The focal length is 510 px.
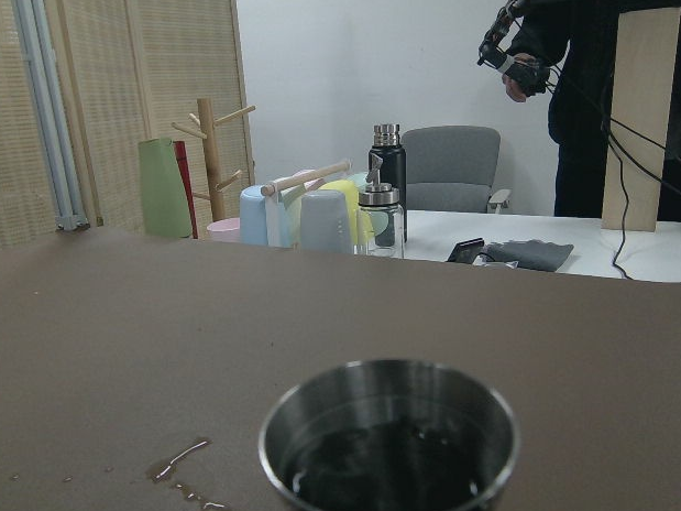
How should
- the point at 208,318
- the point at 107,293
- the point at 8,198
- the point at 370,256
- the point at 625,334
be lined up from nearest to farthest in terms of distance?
the point at 625,334 < the point at 208,318 < the point at 107,293 < the point at 370,256 < the point at 8,198

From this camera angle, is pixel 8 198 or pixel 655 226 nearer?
pixel 655 226

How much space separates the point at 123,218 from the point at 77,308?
1099 millimetres

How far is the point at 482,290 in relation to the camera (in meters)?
0.470

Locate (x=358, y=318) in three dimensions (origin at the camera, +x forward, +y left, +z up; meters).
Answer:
(0.424, -0.015, -0.052)

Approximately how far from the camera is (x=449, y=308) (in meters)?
0.433

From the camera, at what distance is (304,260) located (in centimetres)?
58.3

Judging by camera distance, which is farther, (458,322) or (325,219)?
(325,219)

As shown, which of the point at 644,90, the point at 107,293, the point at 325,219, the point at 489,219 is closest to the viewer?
the point at 107,293

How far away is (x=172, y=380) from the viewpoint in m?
0.345

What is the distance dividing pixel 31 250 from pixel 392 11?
208.4 centimetres

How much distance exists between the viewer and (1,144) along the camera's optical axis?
118.7 centimetres

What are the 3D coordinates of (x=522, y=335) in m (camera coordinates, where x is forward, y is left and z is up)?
(0.380, -0.134, -0.059)

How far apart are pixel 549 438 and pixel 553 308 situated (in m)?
0.176

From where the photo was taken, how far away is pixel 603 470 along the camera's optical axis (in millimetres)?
243

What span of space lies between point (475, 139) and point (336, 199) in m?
1.700

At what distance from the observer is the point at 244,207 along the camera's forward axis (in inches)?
27.81

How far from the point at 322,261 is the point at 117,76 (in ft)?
3.931

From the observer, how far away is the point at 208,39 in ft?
5.778

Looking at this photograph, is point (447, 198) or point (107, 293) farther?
point (447, 198)

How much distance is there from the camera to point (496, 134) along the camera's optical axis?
216.3 cm

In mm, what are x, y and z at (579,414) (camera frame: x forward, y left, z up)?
(285, -133, -89)

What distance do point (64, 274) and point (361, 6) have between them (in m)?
2.192
